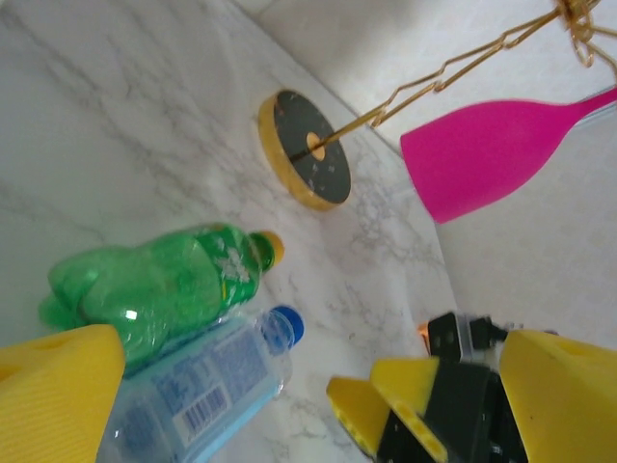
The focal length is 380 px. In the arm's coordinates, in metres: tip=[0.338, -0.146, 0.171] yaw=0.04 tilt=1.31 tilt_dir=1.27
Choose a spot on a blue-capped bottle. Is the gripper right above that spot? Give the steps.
Blue-capped bottle: pixel (176, 412)
Spot straight below the gripper: (46, 413)
Error right in the image ~ 0.033 m
Error up in the image ~ 0.000 m
Image right, in the arm's axes = (cos(yaw), sin(yaw)) = (cos(0.04), sin(0.04)) = (0.999, 0.040)
Image up, in the arm's axes = (-sin(yaw), cos(yaw)) = (-0.040, 0.999)
Move = error right * image right + error up * image up = 0.033 * (0.999, 0.040) + 0.000 * (-0.040, 0.999) = (0.033, 0.001) m
Goal = tip + move = (0.338, -0.146) + (0.033, 0.001) = (0.371, -0.145) m
Length of the move = sqrt(0.033**2 + 0.001**2) = 0.033 m
Lined up (within 0.02 m)? 0.033 >= 0.02, so no
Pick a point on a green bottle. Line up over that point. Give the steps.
Green bottle: pixel (164, 288)
Spot straight below the gripper: (46, 413)
Error right in the image ~ 0.013 m
Error up in the image ~ 0.055 m
Image right, in the arm's axes = (cos(yaw), sin(yaw)) = (cos(0.04), sin(0.04)) = (0.999, 0.040)
Image up, in the arm's axes = (-sin(yaw), cos(yaw)) = (-0.040, 0.999)
Move = error right * image right + error up * image up = 0.013 * (0.999, 0.040) + 0.055 * (-0.040, 0.999) = (0.011, 0.055) m
Goal = tip + move = (0.338, -0.146) + (0.011, 0.055) = (0.349, -0.091) m
Length of the move = sqrt(0.011**2 + 0.055**2) = 0.056 m
Lined up before moving (within 0.02 m)? 0.056 >= 0.02, so no
